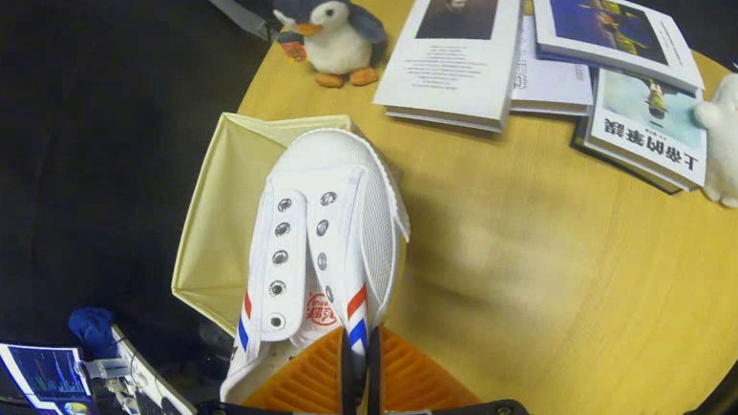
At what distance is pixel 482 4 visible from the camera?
12.86 inches

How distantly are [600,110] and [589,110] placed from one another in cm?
1.6

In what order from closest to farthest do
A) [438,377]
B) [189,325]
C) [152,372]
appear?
[438,377], [152,372], [189,325]

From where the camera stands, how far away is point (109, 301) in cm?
72.4

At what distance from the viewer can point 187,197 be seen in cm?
92.4

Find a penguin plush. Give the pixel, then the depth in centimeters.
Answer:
(328, 31), 35.7 centimeters

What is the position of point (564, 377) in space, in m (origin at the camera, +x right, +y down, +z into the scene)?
(0.253, 0.249, 0.285)

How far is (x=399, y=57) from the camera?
0.378 m

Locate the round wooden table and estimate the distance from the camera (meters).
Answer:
(581, 282), 0.308 meters

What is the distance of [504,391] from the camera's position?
1.023ft

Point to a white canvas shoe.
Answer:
(324, 244)

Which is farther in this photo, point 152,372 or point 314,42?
point 152,372

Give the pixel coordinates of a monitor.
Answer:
(47, 378)

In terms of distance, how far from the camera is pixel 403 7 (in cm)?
48.9

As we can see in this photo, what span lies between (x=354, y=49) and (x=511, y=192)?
12.30 inches

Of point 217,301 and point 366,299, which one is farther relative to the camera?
point 217,301

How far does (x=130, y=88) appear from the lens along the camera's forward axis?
626mm

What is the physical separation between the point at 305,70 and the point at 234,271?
437 millimetres

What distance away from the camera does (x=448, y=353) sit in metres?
0.354

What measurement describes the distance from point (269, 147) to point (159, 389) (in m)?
0.833

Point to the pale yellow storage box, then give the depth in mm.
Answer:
(228, 216), 402 mm

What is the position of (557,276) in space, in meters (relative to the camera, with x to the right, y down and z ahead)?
(0.229, 0.095, 0.323)
